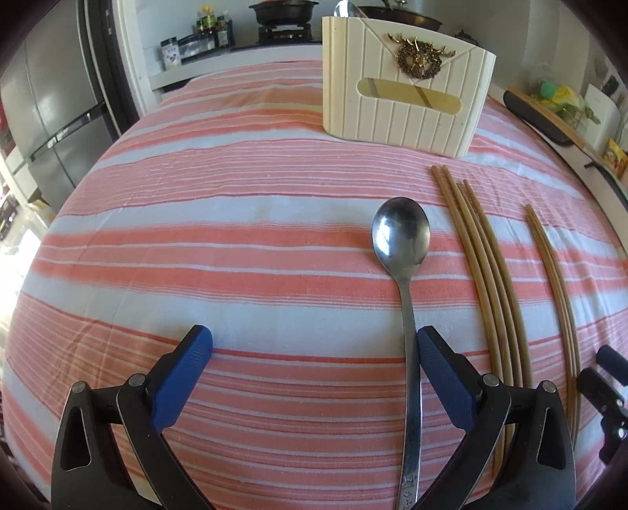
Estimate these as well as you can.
### From where this photo was taken, how far away is the striped tabletop at x=196, y=188?
around 6.9 inches

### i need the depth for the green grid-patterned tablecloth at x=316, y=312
not visible

### dist point x=172, y=178 to point x=441, y=386?
around 9.6 inches

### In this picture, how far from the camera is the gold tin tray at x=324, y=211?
not found

